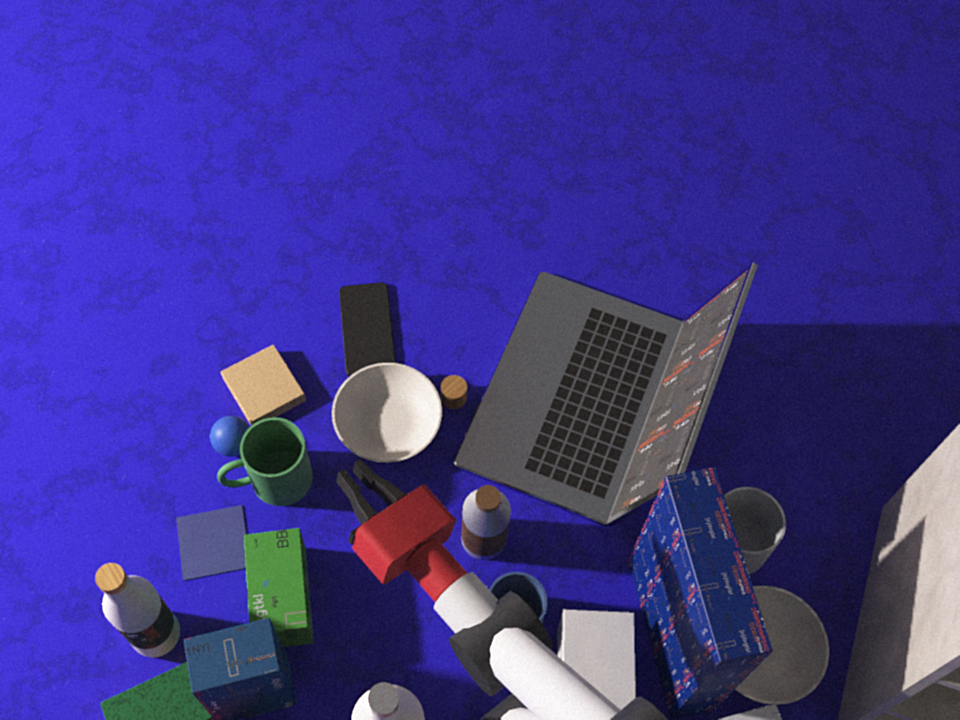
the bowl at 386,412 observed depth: 1.6m
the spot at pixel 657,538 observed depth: 1.4m
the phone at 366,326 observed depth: 1.7m
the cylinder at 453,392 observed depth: 1.6m
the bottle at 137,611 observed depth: 1.3m
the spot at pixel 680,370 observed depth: 1.6m
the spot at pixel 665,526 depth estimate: 1.3m
